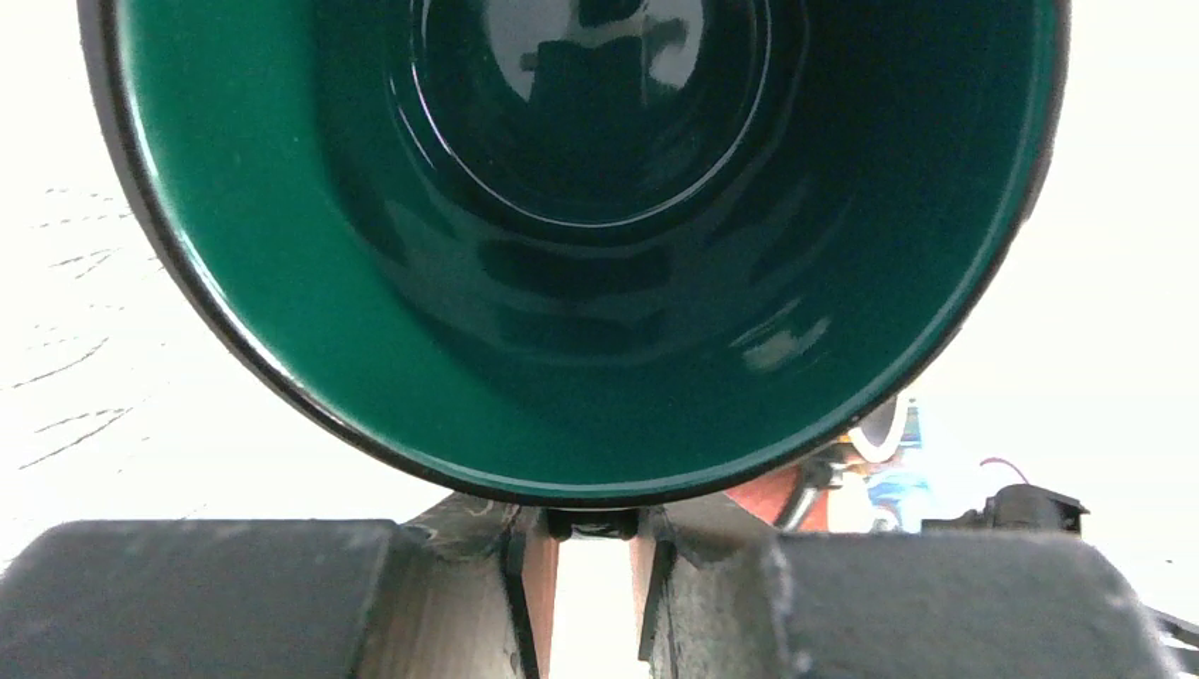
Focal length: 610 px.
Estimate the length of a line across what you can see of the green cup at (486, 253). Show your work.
Real size ≈ 9.6 cm
Edge pixels: (160, 253), (1003, 253)
Size in the image = 1003 - 160 = 843 px
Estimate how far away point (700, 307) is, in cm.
10.7
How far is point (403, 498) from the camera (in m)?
0.219
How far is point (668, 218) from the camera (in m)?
0.129
